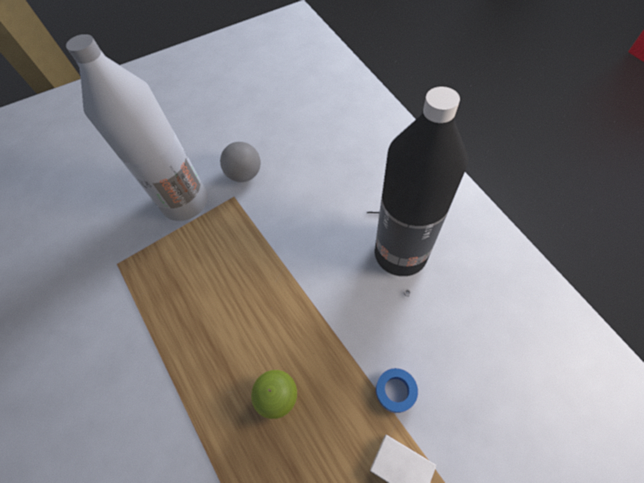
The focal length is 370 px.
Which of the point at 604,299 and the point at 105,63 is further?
the point at 604,299

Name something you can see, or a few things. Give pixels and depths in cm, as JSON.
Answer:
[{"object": "box", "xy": [401, 464], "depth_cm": 45.3}, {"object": "bottle", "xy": [138, 131], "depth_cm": 49.6}]

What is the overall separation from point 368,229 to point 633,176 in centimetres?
158.0

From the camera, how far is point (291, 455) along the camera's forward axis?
485 millimetres

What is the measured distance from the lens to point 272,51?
89.6 cm

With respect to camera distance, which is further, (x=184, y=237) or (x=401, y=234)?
(x=184, y=237)

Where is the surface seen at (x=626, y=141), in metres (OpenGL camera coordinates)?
(1.368, 0.450, -1.682)

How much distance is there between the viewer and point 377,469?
1.482ft

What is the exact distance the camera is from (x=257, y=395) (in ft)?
1.56

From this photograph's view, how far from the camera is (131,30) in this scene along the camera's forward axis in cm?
233.9

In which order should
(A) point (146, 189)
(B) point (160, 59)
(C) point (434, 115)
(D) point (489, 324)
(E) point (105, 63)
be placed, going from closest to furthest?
(C) point (434, 115), (E) point (105, 63), (D) point (489, 324), (A) point (146, 189), (B) point (160, 59)

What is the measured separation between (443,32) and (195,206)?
81.76 inches

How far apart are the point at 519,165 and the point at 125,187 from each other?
157.6 centimetres

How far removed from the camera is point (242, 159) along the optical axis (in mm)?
651

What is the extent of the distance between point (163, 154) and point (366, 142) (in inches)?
14.96

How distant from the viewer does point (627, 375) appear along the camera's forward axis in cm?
50.8

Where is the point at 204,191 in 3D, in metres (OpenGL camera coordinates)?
(-0.214, 0.092, -0.684)

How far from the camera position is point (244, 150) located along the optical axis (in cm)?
65.4
